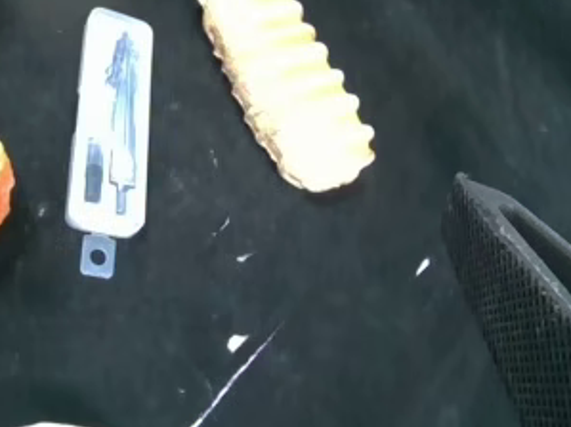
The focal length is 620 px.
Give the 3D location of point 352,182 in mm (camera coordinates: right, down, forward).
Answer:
(38, -19, 384)

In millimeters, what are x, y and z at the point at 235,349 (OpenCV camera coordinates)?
(-24, 64, 291)

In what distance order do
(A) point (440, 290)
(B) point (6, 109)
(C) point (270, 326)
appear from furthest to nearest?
(A) point (440, 290) → (C) point (270, 326) → (B) point (6, 109)

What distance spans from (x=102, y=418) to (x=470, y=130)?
34.1 cm

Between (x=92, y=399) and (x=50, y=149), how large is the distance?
0.118 m

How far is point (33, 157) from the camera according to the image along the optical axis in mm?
273

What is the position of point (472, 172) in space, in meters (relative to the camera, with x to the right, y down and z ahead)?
(0.125, -0.028, 0.455)

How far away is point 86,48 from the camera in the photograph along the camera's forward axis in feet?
1.017

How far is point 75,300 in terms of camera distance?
0.256m

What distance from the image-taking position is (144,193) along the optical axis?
292mm

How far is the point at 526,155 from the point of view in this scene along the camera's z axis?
1.642ft

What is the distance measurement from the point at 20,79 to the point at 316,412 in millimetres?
216

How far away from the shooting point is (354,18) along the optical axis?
18.02 inches

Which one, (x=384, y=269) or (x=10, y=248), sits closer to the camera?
(x=10, y=248)

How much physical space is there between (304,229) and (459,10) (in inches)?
11.38

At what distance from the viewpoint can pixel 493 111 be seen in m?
0.503

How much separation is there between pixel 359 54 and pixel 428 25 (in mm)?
92

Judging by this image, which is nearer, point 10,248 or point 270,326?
point 10,248

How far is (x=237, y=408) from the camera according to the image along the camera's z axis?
278mm

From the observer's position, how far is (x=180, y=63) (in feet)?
1.143

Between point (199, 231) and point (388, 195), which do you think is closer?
point (199, 231)

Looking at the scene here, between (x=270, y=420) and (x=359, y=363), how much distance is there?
0.065m

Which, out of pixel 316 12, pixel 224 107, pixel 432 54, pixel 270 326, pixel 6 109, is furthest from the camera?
pixel 432 54
